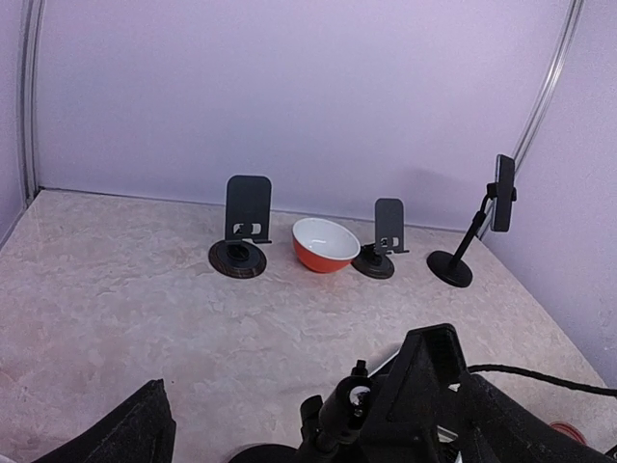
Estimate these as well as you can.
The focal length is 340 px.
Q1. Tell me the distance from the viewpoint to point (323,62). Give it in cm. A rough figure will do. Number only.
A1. 59

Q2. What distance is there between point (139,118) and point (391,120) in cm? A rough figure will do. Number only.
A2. 51

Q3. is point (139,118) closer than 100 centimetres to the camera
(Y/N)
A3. Y.

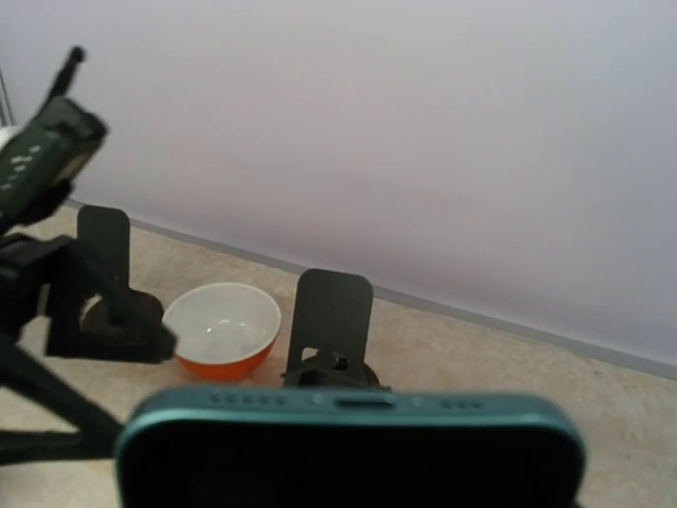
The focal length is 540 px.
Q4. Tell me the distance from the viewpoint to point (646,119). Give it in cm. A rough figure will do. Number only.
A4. 45

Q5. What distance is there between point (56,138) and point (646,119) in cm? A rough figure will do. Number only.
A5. 48

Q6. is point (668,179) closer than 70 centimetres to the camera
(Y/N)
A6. Y.

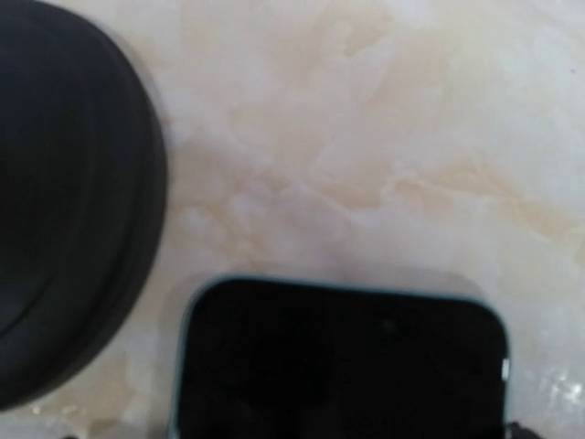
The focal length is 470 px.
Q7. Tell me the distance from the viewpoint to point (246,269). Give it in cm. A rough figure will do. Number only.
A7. 11

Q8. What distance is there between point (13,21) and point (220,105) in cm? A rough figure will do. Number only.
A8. 6

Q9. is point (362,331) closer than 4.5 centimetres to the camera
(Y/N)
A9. N.

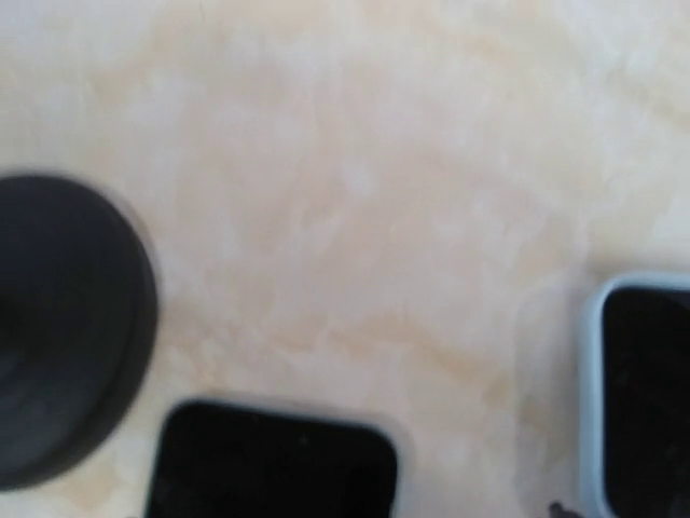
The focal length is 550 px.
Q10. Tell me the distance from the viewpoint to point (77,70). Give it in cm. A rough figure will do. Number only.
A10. 23

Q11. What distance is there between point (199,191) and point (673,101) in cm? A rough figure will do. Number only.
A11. 20

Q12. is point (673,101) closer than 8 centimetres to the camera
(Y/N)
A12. N.

